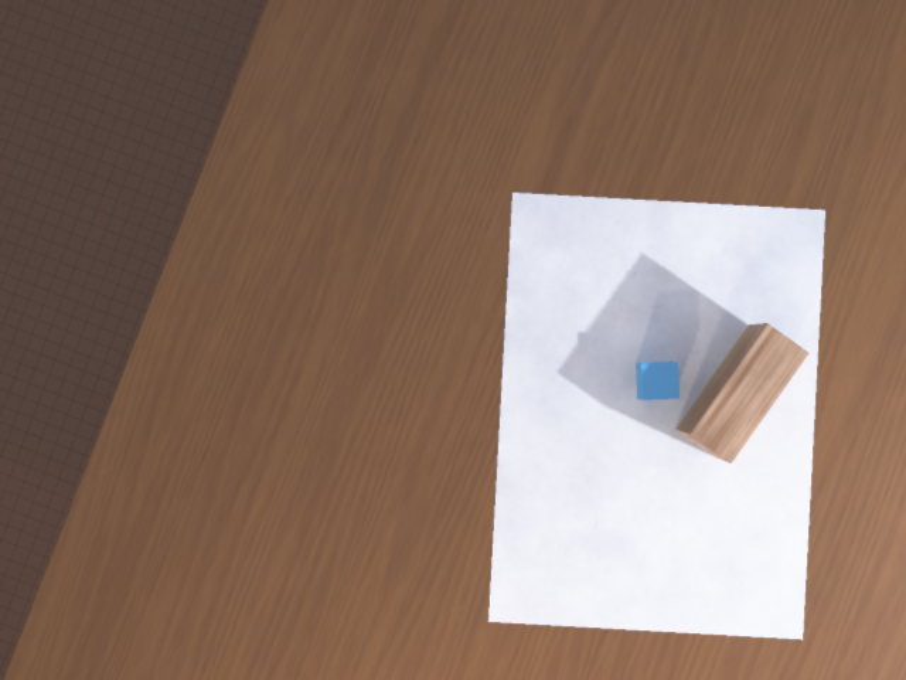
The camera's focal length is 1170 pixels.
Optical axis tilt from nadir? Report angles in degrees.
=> 1 deg
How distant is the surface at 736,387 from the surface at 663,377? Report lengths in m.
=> 0.06 m
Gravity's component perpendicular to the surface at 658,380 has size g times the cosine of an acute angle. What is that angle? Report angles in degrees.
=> 0 deg
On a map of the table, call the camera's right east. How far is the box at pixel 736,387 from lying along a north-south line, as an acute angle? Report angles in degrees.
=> 36 deg
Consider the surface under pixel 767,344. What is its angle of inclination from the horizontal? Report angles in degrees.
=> 0 deg
